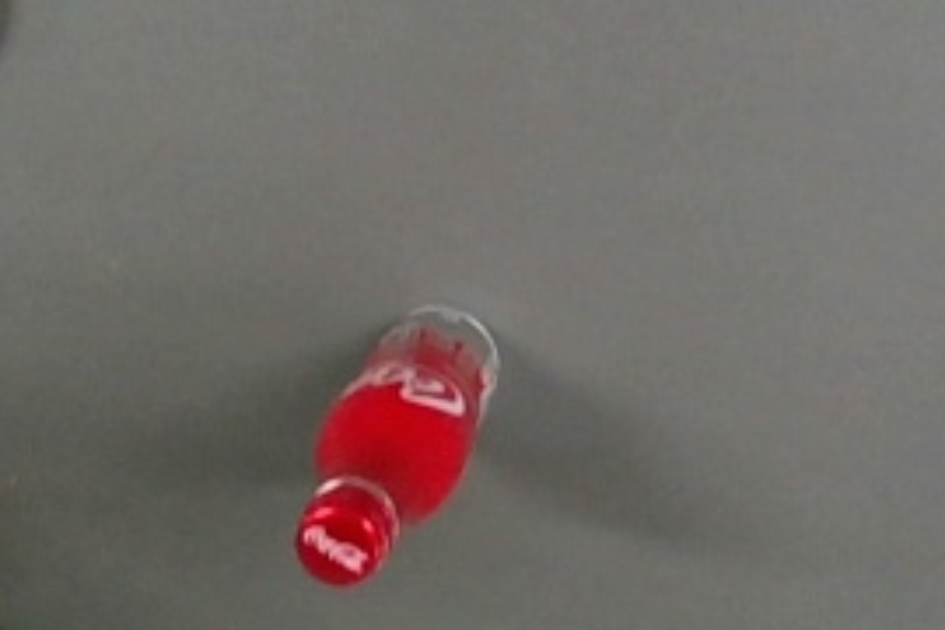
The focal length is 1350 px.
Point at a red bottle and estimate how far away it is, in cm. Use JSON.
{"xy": [393, 446], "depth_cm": 45.1}
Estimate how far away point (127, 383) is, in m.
0.597
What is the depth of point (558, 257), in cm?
57.8
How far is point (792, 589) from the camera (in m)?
0.608
